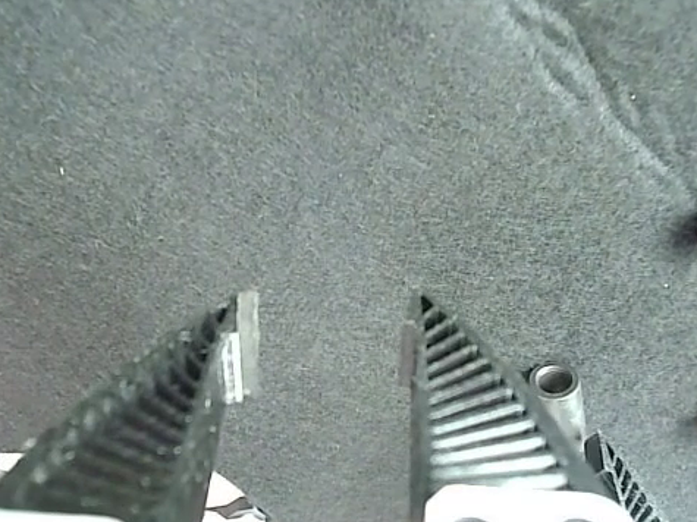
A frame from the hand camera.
Query: quick check: pixel 520,141 or pixel 241,367 closer to cam?
A. pixel 520,141
B. pixel 241,367
Result: B
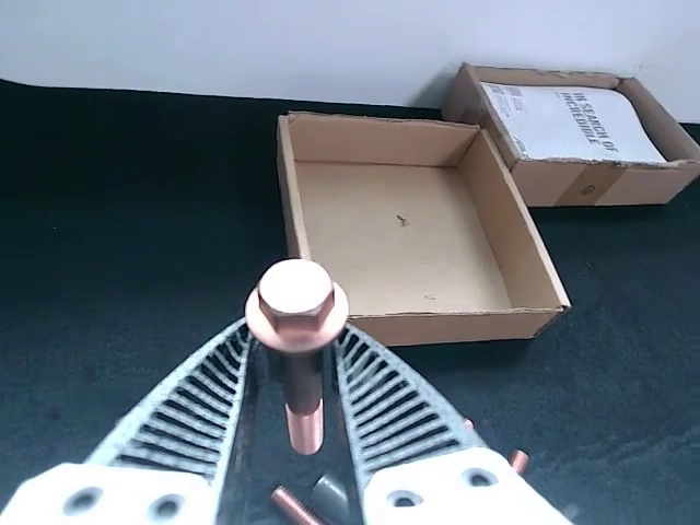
Query: quick check: pixel 524,51 or pixel 383,439 closer to cam?
A. pixel 524,51
B. pixel 383,439
Result: B
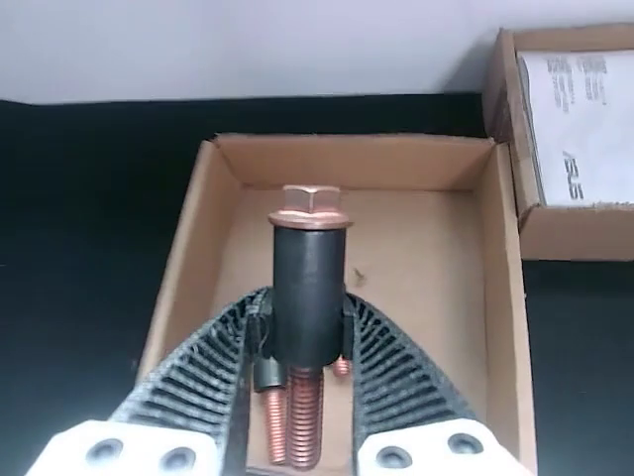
Query: quick check: pixel 449,344 or pixel 195,25 closer to cam?
A. pixel 449,344
B. pixel 195,25
Result: A
